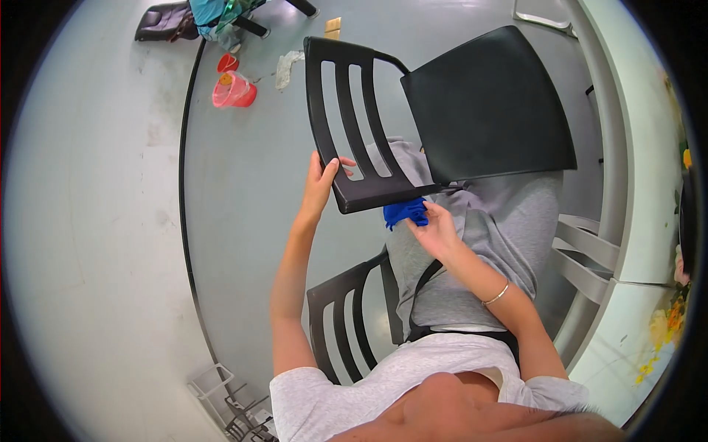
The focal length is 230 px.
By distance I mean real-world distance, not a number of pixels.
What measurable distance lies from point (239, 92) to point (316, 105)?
3.878 ft

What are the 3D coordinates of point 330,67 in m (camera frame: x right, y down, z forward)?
(-0.040, -0.322, 0.387)

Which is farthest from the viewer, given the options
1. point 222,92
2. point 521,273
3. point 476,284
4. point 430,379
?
point 222,92

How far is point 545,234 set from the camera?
368 mm

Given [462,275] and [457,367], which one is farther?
[462,275]

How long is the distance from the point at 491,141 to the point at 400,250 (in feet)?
1.178

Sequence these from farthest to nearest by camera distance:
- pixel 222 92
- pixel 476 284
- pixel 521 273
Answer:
pixel 222 92, pixel 521 273, pixel 476 284

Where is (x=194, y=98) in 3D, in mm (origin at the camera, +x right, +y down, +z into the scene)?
(-1601, -1284, 1659)

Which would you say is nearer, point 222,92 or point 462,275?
point 462,275

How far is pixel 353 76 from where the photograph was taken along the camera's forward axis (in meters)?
0.424

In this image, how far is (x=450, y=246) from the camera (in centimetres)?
37.2

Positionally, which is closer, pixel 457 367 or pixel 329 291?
pixel 457 367

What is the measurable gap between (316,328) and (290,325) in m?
0.082

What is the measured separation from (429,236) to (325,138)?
26.6cm

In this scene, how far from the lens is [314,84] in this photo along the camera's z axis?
384mm

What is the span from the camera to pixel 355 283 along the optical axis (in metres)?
0.508

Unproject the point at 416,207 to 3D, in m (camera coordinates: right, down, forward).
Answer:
(0.128, -0.030, 0.423)

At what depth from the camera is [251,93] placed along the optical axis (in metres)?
1.280

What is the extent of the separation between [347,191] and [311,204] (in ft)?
0.207

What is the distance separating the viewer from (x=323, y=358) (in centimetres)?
44.8

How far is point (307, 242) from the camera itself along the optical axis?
0.389m

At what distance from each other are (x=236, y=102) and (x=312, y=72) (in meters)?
1.366

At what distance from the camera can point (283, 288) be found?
386 mm
